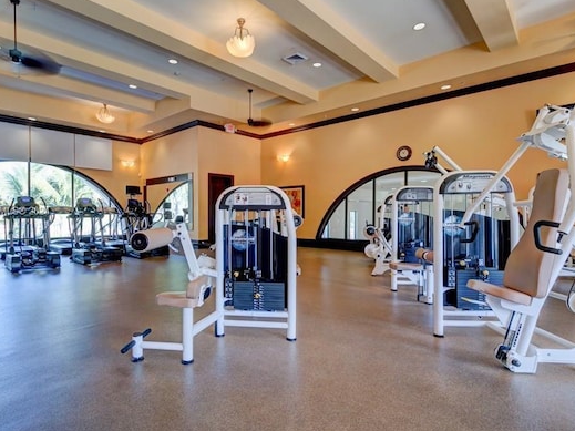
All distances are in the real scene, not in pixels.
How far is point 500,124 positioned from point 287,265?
20.4 ft

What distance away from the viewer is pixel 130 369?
7.33 feet

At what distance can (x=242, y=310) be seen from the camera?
305 centimetres

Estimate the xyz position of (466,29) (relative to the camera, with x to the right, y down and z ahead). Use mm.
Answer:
(3029, -3178, 5749)

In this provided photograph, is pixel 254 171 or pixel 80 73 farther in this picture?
pixel 254 171

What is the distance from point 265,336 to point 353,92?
6652 millimetres

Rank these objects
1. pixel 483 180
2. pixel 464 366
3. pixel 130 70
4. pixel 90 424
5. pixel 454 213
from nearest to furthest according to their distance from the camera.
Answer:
1. pixel 90 424
2. pixel 464 366
3. pixel 483 180
4. pixel 454 213
5. pixel 130 70

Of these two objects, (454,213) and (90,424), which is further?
(454,213)

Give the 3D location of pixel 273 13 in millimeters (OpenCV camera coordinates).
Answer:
(-247, -3175, 5043)

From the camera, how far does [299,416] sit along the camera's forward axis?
181 cm

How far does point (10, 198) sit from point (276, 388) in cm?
1032

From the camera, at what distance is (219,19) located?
16.8 feet

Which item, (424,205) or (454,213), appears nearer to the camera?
(454,213)

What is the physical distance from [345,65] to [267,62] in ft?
5.46

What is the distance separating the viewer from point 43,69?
4318 mm

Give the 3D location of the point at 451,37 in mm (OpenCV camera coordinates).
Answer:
(2909, -3204, 6025)

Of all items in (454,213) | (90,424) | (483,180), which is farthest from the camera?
(454,213)

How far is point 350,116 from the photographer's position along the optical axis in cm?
903

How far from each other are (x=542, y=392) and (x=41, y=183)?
11.5 m

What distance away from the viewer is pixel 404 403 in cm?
198

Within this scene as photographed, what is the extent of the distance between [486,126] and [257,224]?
240 inches

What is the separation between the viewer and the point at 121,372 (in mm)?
2182

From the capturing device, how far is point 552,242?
2355mm
